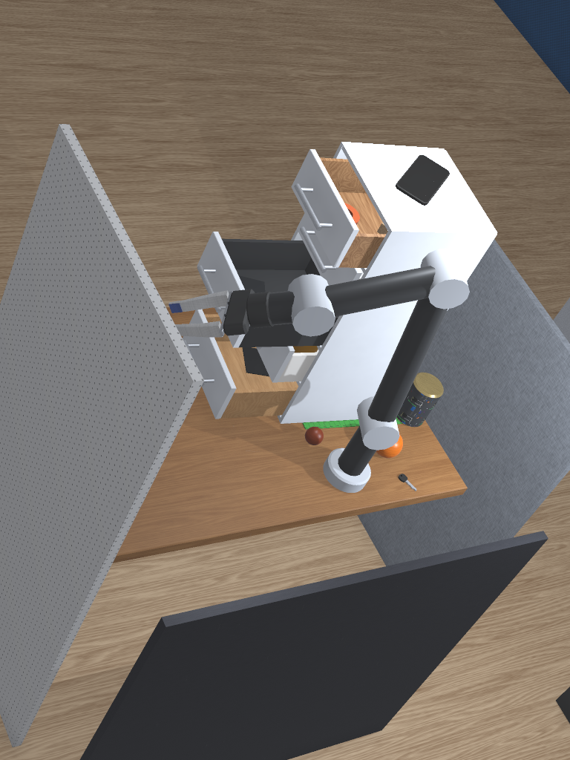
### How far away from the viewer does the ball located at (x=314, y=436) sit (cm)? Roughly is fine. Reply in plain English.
The photo places the ball located at (x=314, y=436) at a depth of 283 centimeters.

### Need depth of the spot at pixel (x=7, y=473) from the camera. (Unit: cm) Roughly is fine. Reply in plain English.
Measured from the camera, the spot at pixel (x=7, y=473) is 279 centimeters away.

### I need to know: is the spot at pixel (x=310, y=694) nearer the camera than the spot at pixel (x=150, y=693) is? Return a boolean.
False

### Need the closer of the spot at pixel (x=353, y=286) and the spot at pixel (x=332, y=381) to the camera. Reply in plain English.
Of the spot at pixel (x=353, y=286) and the spot at pixel (x=332, y=381), nearest the camera position is the spot at pixel (x=353, y=286).

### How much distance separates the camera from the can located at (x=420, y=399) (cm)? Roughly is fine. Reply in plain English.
The can located at (x=420, y=399) sits 294 centimeters from the camera.

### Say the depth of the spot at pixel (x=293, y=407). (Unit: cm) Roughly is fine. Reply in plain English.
The spot at pixel (x=293, y=407) appears at a camera distance of 283 centimeters.

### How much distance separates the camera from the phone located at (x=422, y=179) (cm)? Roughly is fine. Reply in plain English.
The z-distance from the camera to the phone located at (x=422, y=179) is 262 centimeters.

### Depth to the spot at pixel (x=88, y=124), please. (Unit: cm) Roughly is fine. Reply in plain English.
In this image, the depth of the spot at pixel (x=88, y=124) is roughly 451 centimeters.

